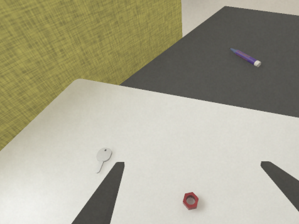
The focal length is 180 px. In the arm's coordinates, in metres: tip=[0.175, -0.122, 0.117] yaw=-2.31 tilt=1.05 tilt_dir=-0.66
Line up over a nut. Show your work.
Nut: at (190, 196)
Where the gripper would land if lowered vertically: (191, 219)
Gap right in the picture ≈ 0.002 m
Gap up in the picture ≈ 0.028 m
Picture right, in the arm's axes = (cos(yaw), sin(yaw)) = (cos(-2.31), sin(-2.31)) = (-0.674, -0.739)
Picture up, in the arm's axes = (-sin(yaw), cos(yaw)) = (0.739, -0.674)
Move = gap right · picture right + gap up · picture up = 0.002 · (-0.674, -0.739) + 0.028 · (0.739, -0.674) = (0.019, -0.020) m
Goal = tip + move = (0.175, -0.122) + (0.019, -0.020) = (0.194, -0.142) m
Length of the move = √(0.019² + (-0.020)²) = 0.028 m
Lined up before the move (within 0.02 m)? 0.028 ≥ 0.02, so no
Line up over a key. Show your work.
Key: at (103, 157)
Where the gripper would land if lowered vertically: (191, 219)
Gap right in the picture ≈ -0.141 m
Gap up in the picture ≈ 0.099 m
Picture right, in the arm's axes = (cos(yaw), sin(yaw)) = (cos(-2.31), sin(-2.31)) = (-0.674, -0.739)
Picture up, in the arm's axes = (-sin(yaw), cos(yaw)) = (0.739, -0.674)
Move = gap right · picture right + gap up · picture up = -0.141 · (-0.674, -0.739) + 0.099 · (0.739, -0.674) = (0.168, 0.037) m
Goal = tip + move = (0.175, -0.122) + (0.168, 0.037) = (0.343, -0.085) m
Length of the move = √(0.168² + 0.037²) = 0.172 m
Lined up before the move (within 0.02 m)? 0.172 ≥ 0.02, so no
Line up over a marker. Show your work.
Marker: at (246, 57)
Where the gripper would land if lowered vertically: (191, 219)
Gap right in the picture ≈ 0.179 m
Gap up in the picture ≈ 0.345 m
Picture right, in the arm's axes = (cos(yaw), sin(yaw)) = (cos(-2.31), sin(-2.31)) = (-0.674, -0.739)
Picture up, in the arm's axes = (-sin(yaw), cos(yaw)) = (0.739, -0.674)
Move = gap right · picture right + gap up · picture up = 0.179 · (-0.674, -0.739) + 0.345 · (0.739, -0.674) = (0.134, -0.365) m
Goal = tip + move = (0.175, -0.122) + (0.134, -0.365) = (0.309, -0.487) m
Length of the move = √(0.134² + (-0.365)²) = 0.389 m
Lined up before the move (within 0.02 m)? 0.389 ≥ 0.02, so no
